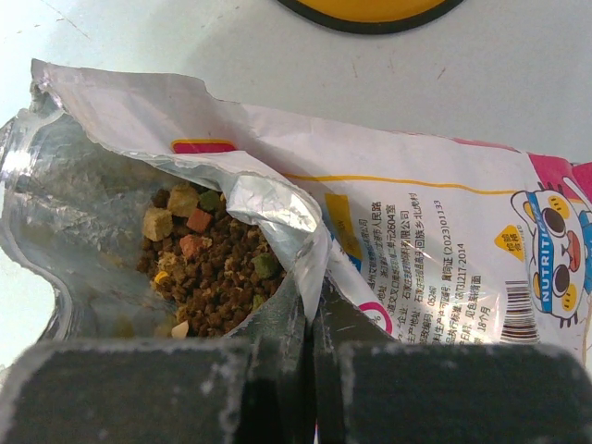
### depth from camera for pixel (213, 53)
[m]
about 0.316 metres

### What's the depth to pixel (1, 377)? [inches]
about 13.4 inches

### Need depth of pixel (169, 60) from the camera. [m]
about 0.319 metres

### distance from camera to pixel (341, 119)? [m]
about 0.310 metres

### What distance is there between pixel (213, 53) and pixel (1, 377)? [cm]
about 32.3 centimetres

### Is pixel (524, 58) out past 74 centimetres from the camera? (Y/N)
N

